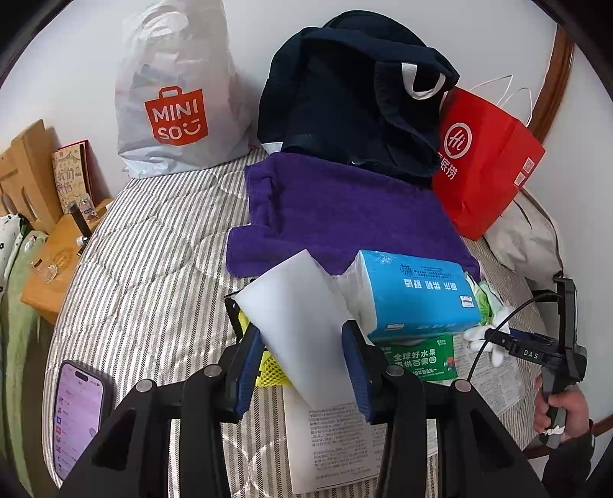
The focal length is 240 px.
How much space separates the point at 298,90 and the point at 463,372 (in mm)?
537

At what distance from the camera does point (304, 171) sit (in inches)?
14.70

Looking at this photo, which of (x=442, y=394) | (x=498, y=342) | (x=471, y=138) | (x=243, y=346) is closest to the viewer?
(x=442, y=394)

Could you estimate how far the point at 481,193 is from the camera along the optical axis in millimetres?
329

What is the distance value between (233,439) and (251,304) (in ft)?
0.446

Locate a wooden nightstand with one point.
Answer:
(46, 292)

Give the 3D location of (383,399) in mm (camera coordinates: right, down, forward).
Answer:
(26, 43, 64)

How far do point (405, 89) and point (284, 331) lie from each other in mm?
400

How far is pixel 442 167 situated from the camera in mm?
408

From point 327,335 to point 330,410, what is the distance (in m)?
0.116

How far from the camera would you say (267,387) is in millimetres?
189

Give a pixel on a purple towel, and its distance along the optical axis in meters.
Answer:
(337, 215), 0.345 meters

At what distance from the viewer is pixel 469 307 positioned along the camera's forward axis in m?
0.219

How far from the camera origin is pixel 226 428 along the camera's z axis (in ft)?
0.516

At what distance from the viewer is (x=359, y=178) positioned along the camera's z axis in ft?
1.293

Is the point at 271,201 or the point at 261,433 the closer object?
the point at 261,433

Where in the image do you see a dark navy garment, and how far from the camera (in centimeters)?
(345, 96), 35.8 centimeters

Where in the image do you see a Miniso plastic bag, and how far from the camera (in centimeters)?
(176, 96), 21.5 centimeters

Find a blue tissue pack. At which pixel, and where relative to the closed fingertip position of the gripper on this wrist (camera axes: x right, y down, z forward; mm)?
(418, 295), offset (114, -6, 80)

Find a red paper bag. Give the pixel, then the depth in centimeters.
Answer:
(486,161), 29.2 centimeters

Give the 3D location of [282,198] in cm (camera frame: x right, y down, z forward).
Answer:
(-3.0, -10.0, 34.1)

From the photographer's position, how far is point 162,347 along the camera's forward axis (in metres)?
0.188

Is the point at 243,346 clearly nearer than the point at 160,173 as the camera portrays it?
Yes
